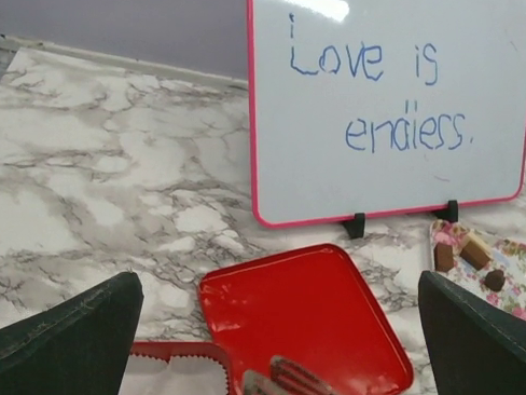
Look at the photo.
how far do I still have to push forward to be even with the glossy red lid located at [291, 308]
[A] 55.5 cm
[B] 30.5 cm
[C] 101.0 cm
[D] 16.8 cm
[D]
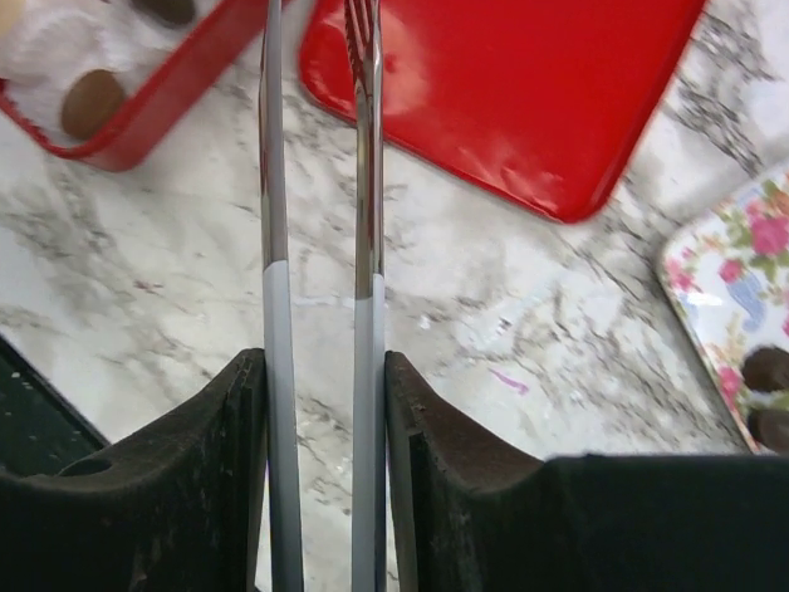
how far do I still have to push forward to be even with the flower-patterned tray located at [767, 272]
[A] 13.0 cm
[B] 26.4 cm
[A]
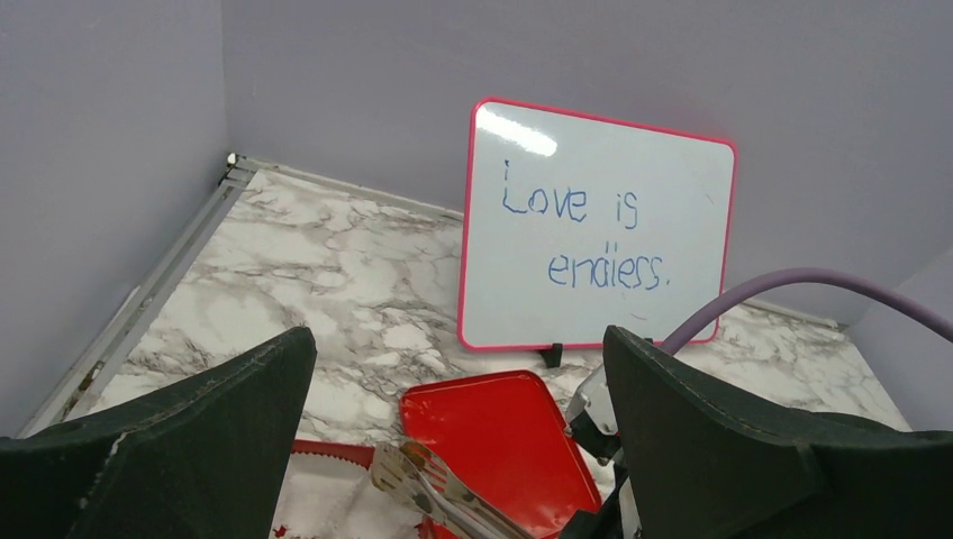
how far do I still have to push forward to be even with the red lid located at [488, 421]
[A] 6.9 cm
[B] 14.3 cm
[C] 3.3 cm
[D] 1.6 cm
[B]
